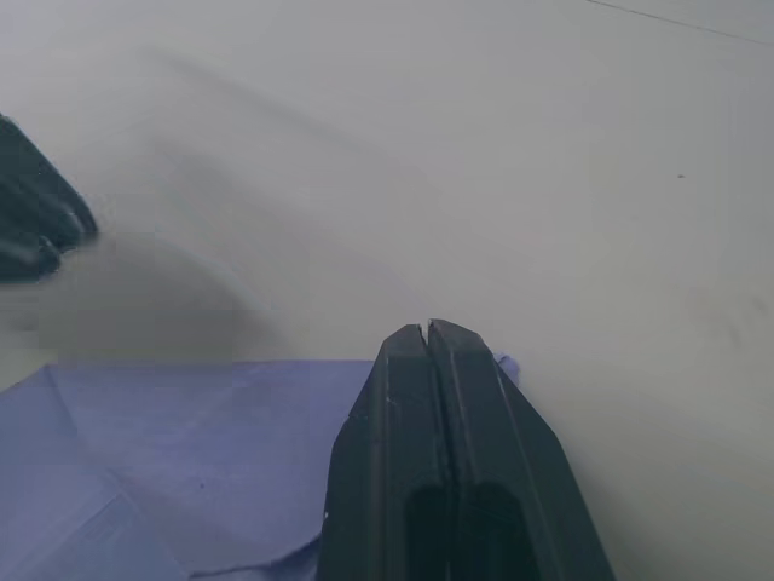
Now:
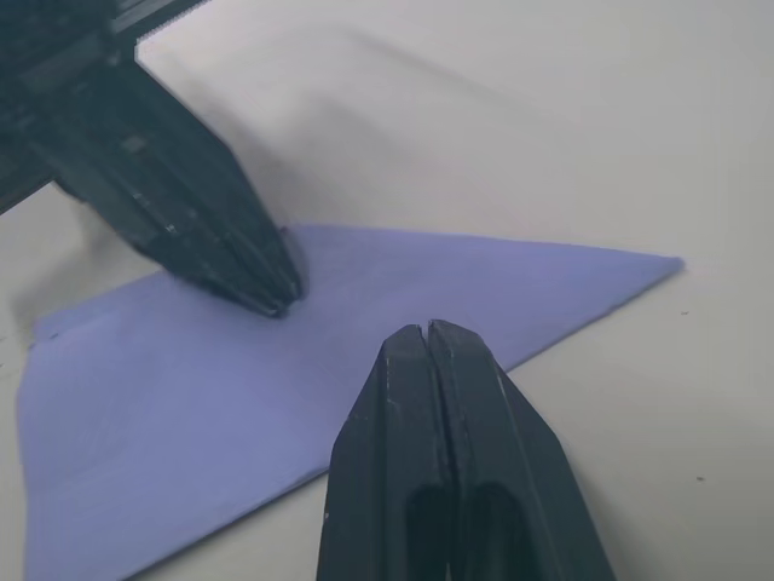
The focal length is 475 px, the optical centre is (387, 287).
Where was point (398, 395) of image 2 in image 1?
on the gripper
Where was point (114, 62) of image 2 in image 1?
out of view
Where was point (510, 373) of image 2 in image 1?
hidden
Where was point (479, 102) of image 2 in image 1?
[364, 164]
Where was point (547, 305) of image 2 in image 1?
hidden
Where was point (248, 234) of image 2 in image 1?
moved
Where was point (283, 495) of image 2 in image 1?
out of view
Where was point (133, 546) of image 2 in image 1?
out of view
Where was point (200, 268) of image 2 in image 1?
moved
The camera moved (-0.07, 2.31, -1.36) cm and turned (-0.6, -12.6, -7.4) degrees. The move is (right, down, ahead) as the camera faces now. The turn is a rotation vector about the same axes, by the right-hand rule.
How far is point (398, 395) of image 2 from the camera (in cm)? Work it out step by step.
Same point in image 1: it moves with the camera, so can't triangulate
Depth: about 6.9 cm
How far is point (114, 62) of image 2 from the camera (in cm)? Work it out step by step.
Same point in image 1: out of view, so can't triangulate
Depth: about 11.5 cm
